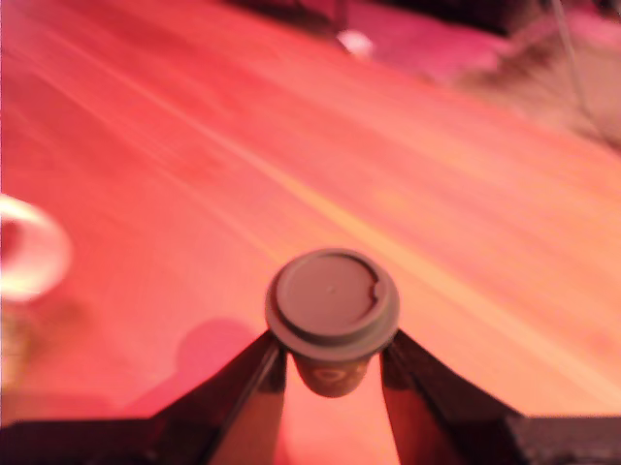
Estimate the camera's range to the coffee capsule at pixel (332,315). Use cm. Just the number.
9.6
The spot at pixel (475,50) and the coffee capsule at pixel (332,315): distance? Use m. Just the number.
2.366
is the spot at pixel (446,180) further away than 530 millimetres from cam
No
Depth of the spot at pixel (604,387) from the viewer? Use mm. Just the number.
195
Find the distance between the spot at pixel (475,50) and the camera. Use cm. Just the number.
213.2
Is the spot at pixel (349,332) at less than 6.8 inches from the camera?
Yes
